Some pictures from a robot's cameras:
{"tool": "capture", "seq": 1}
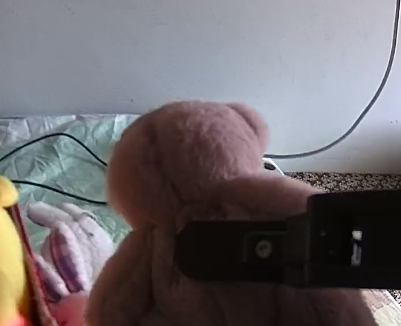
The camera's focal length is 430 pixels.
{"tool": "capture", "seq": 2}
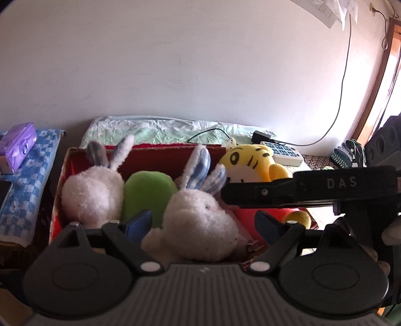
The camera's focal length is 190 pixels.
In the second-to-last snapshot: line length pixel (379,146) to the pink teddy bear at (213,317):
1077 mm
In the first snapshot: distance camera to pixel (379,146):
1078 mm
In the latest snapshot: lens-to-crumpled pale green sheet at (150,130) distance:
561 mm
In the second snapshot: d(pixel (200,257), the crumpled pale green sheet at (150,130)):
489 mm
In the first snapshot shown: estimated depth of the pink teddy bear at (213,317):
116 mm
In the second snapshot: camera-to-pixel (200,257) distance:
143 mm
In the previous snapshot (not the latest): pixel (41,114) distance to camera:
660 mm
